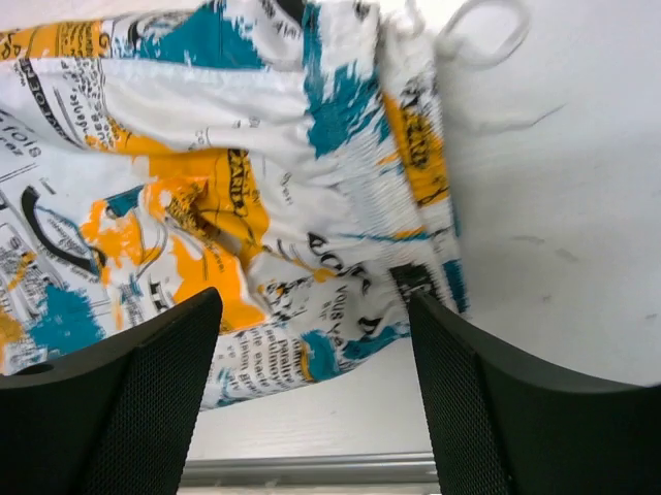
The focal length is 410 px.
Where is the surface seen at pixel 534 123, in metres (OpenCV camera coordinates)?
(0.095, -0.061, 0.188)

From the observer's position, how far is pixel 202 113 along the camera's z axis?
0.187 meters

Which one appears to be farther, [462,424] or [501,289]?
[501,289]

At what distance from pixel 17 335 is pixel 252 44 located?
12.81 inches

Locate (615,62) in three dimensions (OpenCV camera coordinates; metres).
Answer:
(0.122, -0.082, 0.172)

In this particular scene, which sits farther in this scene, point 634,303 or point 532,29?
point 634,303

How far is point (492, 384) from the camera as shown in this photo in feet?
0.249

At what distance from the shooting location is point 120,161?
0.810 ft

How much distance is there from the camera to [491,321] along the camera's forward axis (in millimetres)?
230

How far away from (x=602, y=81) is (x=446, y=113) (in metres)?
0.067

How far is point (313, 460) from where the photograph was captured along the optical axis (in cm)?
31.1

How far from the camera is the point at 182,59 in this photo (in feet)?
0.582

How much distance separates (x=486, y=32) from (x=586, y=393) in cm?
17.5

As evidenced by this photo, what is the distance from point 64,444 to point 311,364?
166 mm

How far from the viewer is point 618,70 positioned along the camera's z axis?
17.3 centimetres

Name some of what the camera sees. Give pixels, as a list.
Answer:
- shorts [208, 135]

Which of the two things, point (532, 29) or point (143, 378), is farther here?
point (532, 29)

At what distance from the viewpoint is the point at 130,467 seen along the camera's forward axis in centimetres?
8.5
